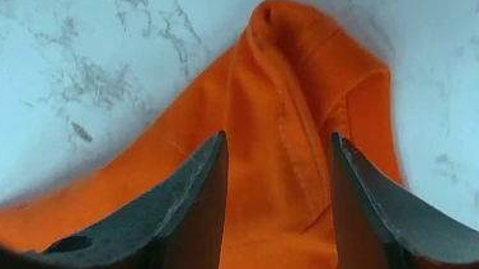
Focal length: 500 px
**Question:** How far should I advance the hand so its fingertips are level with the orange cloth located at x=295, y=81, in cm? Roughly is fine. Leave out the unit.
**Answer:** 3

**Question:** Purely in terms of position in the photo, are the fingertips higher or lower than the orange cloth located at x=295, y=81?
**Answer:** lower

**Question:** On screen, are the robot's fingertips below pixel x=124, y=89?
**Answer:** yes

